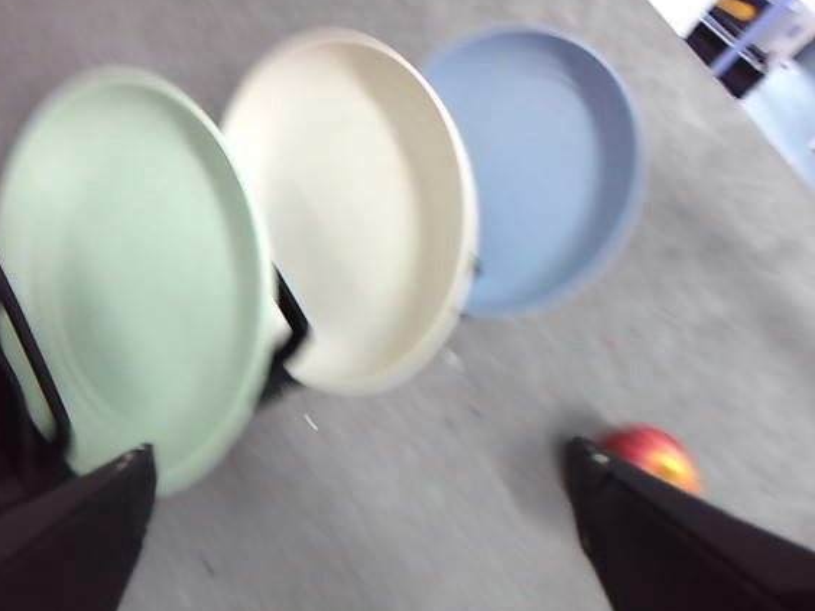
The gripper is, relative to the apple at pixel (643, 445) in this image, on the left.
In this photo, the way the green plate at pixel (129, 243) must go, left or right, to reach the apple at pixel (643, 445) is right.
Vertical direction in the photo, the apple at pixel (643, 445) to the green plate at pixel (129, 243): up.
